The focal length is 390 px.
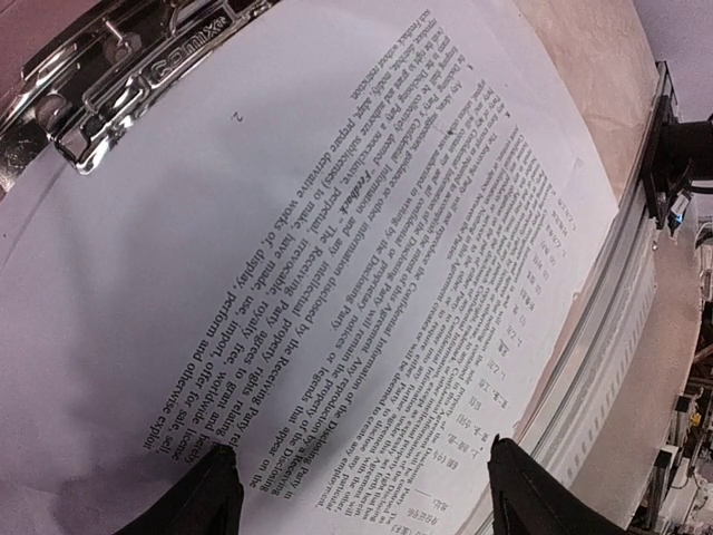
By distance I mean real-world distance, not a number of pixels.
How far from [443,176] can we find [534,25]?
0.414 ft

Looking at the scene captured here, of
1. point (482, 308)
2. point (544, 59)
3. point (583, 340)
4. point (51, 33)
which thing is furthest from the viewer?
point (583, 340)

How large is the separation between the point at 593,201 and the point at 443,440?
0.166 meters

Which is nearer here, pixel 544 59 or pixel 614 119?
pixel 544 59

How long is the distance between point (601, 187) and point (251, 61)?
22.0 centimetres

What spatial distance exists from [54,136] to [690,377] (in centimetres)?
98.5

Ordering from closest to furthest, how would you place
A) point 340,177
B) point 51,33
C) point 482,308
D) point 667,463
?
point 51,33
point 340,177
point 482,308
point 667,463

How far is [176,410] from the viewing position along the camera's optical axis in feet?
0.284

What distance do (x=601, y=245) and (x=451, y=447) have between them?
0.160 metres

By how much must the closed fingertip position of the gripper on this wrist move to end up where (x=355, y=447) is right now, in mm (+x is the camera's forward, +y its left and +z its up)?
(24, 2, -7)

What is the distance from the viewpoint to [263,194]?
0.097 meters

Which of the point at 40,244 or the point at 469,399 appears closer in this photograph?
the point at 40,244

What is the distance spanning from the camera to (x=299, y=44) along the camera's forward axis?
98 mm

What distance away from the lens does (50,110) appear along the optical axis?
64mm

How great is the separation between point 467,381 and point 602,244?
0.144 meters

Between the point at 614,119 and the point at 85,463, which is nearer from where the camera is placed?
the point at 85,463

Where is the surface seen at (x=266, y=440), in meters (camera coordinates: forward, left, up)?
(0.101, 0.025, -0.048)

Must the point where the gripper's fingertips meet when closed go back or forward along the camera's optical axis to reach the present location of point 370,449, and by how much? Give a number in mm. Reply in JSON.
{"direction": "forward", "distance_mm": 27}

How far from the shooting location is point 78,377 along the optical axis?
73 mm

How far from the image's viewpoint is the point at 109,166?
0.245ft

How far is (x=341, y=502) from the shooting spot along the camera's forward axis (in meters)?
0.116

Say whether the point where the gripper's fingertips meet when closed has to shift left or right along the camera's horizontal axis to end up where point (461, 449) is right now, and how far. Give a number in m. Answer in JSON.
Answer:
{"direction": "right", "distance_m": 0.042}

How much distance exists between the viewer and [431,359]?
133mm

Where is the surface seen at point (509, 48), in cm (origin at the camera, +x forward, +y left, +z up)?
(15.2, -7.0, 10.1)

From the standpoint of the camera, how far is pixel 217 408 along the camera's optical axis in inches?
3.65

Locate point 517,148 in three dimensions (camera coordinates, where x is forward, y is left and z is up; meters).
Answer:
(0.155, -0.069, 0.052)

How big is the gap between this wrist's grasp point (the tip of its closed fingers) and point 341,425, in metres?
0.021
